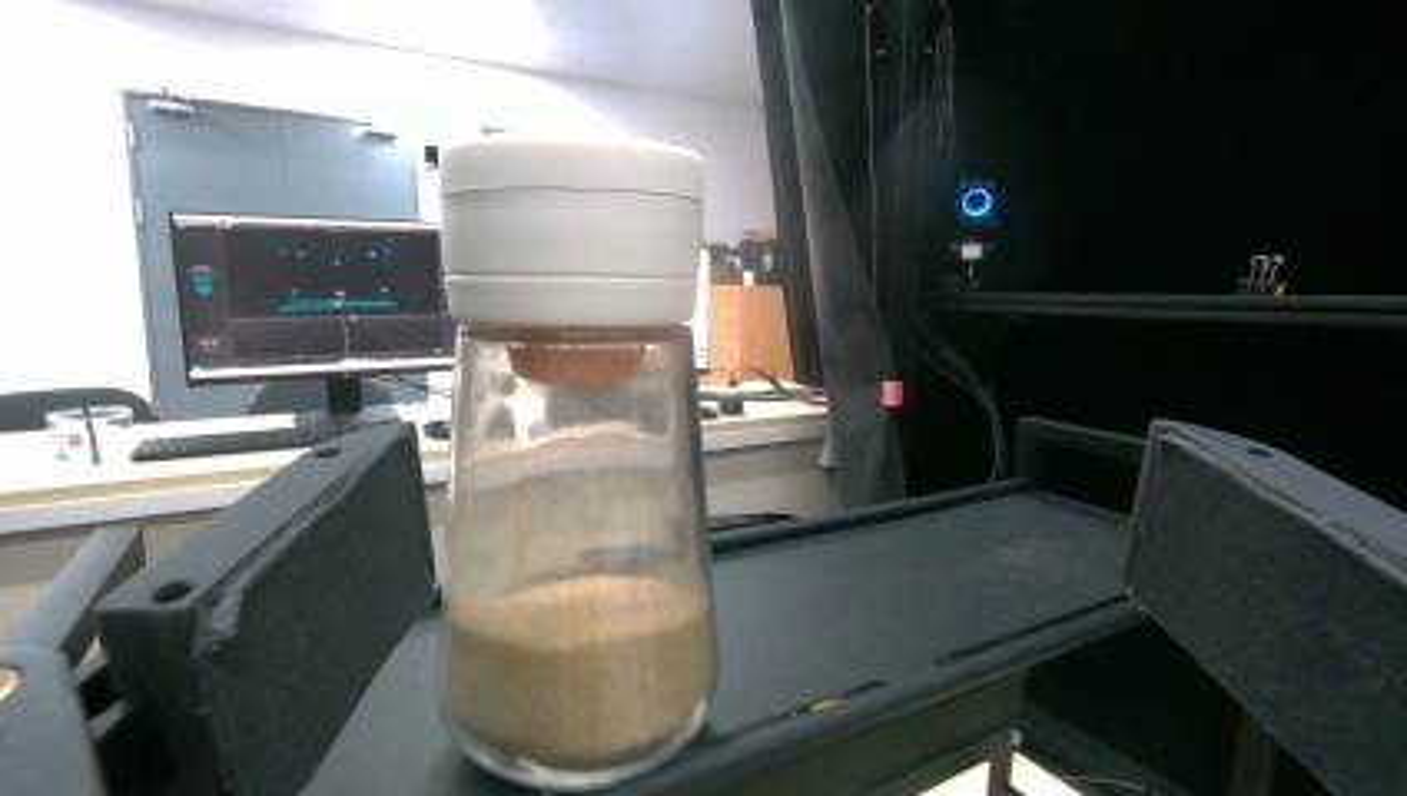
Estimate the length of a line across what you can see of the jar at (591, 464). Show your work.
Real size ≈ 5.7 cm
Endpoints: (452, 464), (698, 464)
Apparent size = 698 − 452 = 246 px
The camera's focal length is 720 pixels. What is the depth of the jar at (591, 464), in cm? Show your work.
Distance from the camera = focal length × real size / apparent size = 720 × 5.7 / 246 = 16.7 cm
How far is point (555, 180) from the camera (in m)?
0.149
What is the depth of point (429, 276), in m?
1.684
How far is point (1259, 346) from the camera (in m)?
1.059
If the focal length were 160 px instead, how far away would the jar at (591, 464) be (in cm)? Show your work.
Distance from the camera = focal length × real size / apparent size = 160 × 5.7 / 246 = 3.7 cm
